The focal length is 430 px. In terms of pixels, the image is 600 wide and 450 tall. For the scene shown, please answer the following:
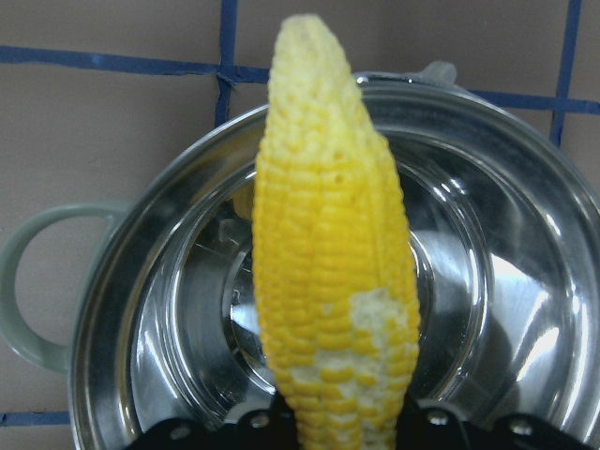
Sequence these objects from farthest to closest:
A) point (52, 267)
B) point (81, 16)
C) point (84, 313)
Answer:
1. point (52, 267)
2. point (81, 16)
3. point (84, 313)

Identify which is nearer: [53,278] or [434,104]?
[434,104]

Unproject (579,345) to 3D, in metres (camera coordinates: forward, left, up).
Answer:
(0.209, -0.133, -0.059)

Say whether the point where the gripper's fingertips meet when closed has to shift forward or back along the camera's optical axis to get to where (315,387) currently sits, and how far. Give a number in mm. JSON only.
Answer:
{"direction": "back", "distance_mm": 44}

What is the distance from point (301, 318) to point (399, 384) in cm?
3.5

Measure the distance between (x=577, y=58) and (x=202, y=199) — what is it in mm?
291

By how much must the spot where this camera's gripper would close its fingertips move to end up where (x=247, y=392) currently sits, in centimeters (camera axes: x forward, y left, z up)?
(10.5, 4.6, -4.5)

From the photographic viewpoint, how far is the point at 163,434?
0.346 feet

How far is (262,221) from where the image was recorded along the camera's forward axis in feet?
0.389

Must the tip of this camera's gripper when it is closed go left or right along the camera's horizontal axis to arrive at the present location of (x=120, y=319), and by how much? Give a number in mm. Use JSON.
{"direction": "left", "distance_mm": 84}

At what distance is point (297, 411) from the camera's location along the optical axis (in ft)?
0.395

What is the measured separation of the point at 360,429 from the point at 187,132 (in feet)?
0.706

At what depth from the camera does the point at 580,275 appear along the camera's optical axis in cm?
20.1

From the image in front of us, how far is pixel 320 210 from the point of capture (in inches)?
4.29

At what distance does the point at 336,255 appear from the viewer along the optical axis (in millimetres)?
109

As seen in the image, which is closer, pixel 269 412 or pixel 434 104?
pixel 269 412

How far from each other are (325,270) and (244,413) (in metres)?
0.046

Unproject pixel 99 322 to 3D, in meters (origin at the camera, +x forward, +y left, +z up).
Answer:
(0.164, 0.077, -0.037)

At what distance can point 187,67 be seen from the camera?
271 mm

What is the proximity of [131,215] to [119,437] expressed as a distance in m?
0.094

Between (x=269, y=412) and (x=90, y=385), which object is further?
(x=90, y=385)

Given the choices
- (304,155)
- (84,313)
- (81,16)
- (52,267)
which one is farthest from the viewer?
(52,267)

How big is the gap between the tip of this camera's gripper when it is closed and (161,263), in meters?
0.085

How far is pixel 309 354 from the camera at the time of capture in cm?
11.5

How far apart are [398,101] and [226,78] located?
145 millimetres

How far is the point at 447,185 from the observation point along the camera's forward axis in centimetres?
23.9

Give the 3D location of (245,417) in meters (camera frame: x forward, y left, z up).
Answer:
(0.115, 0.016, -0.051)
